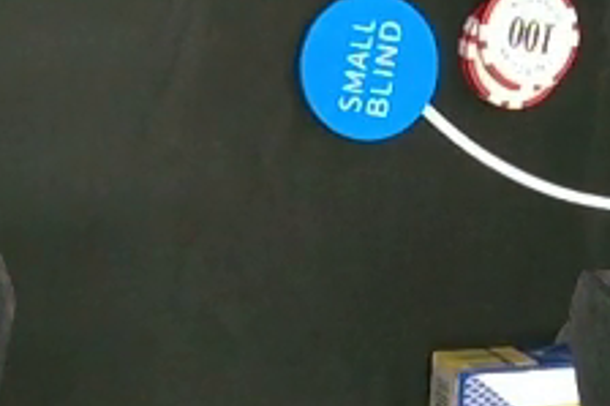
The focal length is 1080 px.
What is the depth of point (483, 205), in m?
0.39
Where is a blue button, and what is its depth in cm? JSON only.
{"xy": [366, 66], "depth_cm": 36.2}
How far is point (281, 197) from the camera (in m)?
0.36
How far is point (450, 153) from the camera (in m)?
0.38
